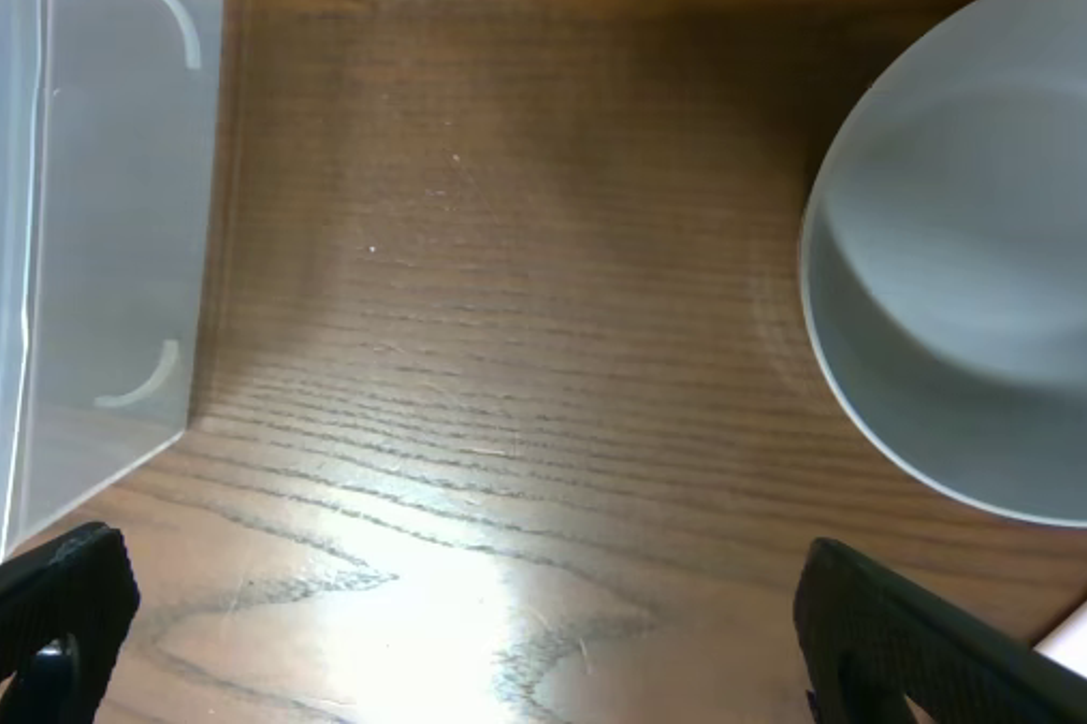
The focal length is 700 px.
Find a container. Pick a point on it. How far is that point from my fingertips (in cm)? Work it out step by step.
Where the fingertips would meet: at (451, 590), depth: about 9.5 cm
Container: at (972, 276), depth: about 18.9 cm
Forward = object depth - fingertip depth = 18.9 - 9.5 = 9.4 cm
Right of the fingertips: about 14.2 cm
Down from the fingertips: about -5.1 cm
Total distance = sqrt(forward^2 + right^2 + down^2) = sqrt(9.4^2 + 14.2^2 + (-5.1)^2) = 17.8 cm
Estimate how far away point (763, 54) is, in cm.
19.3
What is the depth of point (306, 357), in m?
0.232
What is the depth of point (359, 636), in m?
0.243
